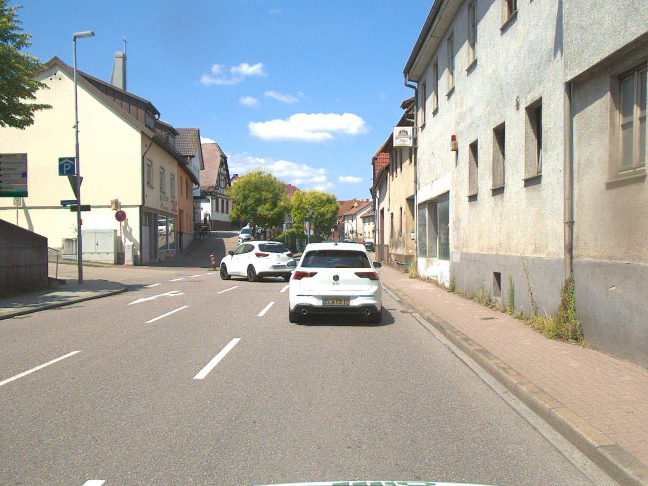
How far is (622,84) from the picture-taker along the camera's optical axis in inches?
288

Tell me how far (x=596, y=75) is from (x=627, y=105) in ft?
3.25

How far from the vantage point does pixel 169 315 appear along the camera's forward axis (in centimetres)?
1305

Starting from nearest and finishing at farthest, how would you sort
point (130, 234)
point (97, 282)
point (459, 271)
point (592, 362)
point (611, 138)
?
1. point (592, 362)
2. point (611, 138)
3. point (459, 271)
4. point (97, 282)
5. point (130, 234)

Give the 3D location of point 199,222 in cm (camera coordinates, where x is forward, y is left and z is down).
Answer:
(6799, 1280, -206)

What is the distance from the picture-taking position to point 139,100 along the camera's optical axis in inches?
1464

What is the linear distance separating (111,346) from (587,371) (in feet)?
20.4

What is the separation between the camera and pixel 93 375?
7314 millimetres

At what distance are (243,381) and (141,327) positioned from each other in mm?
4618

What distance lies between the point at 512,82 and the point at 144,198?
28.0m

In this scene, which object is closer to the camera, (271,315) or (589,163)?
(589,163)

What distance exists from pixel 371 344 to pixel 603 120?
429cm

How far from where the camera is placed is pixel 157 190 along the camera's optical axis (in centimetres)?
4058

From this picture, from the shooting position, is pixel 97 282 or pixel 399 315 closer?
pixel 399 315

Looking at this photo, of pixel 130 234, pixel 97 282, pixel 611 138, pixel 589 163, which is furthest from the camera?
pixel 130 234

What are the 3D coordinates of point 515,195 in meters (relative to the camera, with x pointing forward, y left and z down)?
(11.78, -3.49, -0.82)

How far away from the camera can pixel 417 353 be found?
8858mm

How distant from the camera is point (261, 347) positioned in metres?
9.23

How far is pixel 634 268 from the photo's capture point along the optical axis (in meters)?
7.03

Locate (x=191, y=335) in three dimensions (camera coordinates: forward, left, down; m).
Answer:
(10.34, 2.06, 1.38)

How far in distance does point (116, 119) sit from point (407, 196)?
17970 mm

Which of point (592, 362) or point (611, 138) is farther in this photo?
point (611, 138)

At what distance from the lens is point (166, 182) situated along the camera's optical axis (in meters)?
43.9
